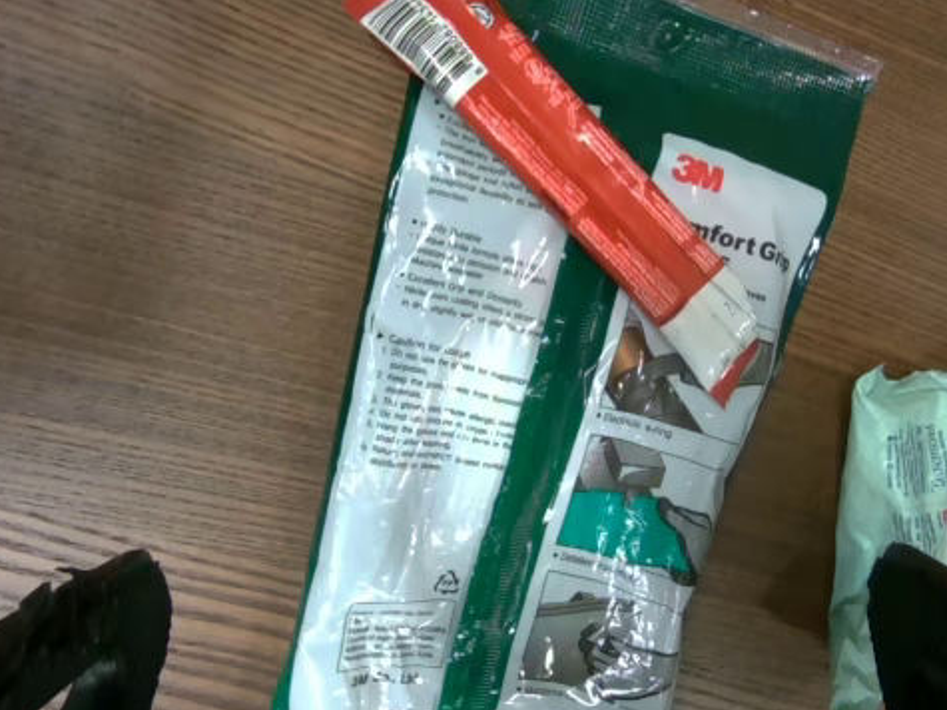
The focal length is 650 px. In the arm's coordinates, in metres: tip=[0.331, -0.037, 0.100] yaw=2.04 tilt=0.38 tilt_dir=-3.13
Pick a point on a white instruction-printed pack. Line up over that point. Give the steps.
White instruction-printed pack: pixel (539, 445)
Spot straight below the gripper: (472, 431)
Offset right in the picture: about 0.021 m
Offset up in the picture: about -0.006 m
Picture right, in the arm's axes = (cos(yaw), sin(yaw)) = (cos(2.04), sin(2.04)) = (-0.452, 0.892)
Picture up, in the arm's axes = (-sin(yaw), cos(yaw)) = (-0.892, -0.452)
Move = offset right * picture right + offset up * picture up = 0.021 * (-0.452, 0.892) + (-0.006) * (-0.892, -0.452) = (-0.004, 0.021) m
Goal = tip + move = (0.331, -0.037) + (-0.004, 0.021) = (0.327, -0.016) m
Distance to move = sqrt((-0.004)^2 + 0.021^2) = 0.021 m
Lined up to begin with (within 0.02 m)? 0.021 >= 0.02, so no
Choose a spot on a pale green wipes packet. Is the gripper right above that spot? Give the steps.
Pale green wipes packet: pixel (946, 427)
Spot straight below the gripper: (472, 431)
Offset right in the picture: about 0.151 m
Offset up in the picture: about 0.000 m
Picture right, in the arm's axes = (cos(yaw), sin(yaw)) = (cos(2.04), sin(2.04)) = (-0.452, 0.892)
Picture up, in the arm's axes = (-sin(yaw), cos(yaw)) = (-0.892, -0.452)
Move = offset right * picture right + offset up * picture up = 0.151 * (-0.452, 0.892) + 0.000 * (-0.892, -0.452) = (-0.068, 0.135) m
Goal = tip + move = (0.331, -0.037) + (-0.068, 0.135) = (0.263, 0.098) m
Distance to move = sqrt((-0.068)^2 + 0.135^2) = 0.151 m
Lined up (within 0.02 m)? 0.151 >= 0.02, so no
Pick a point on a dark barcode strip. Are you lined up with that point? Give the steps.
Dark barcode strip: pixel (423, 48)
Spot straight below the gripper: (472, 431)
Offset right in the picture: about -0.014 m
Offset up in the picture: about 0.106 m
Picture right, in the arm's axes = (cos(yaw), sin(yaw)) = (cos(2.04), sin(2.04)) = (-0.452, 0.892)
Picture up, in the arm's axes = (-sin(yaw), cos(yaw)) = (-0.892, -0.452)
Move = offset right * picture right + offset up * picture up = -0.014 * (-0.452, 0.892) + 0.106 * (-0.892, -0.452) = (-0.088, -0.060) m
Goal = tip + move = (0.331, -0.037) + (-0.088, -0.060) = (0.243, -0.097) m
Distance to move = sqrt((-0.088)^2 + (-0.060)^2) = 0.107 m
Lined up (within 0.02 m)? 0.107 >= 0.02, so no
